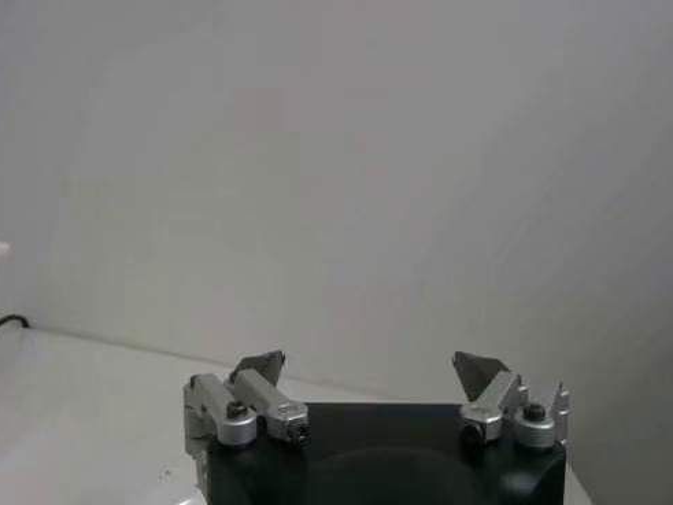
Estimate depth: the spot at [278, 298]. Round it.
0.54 m
Depth to the spot at [289, 128], please. Round it.
0.50 m
Tell me the distance from the viewpoint to the spot at [87, 41]. Round it.
0.52 m
I'd like the distance from the camera to the spot at [63, 406]. Round it.
0.45 m
Compute the depth of the spot at [510, 194] in camera coordinates. Round it.
0.48 m
For the log: distance between the spot at [63, 406] and the spot at [425, 44]? Round it.
0.52 m
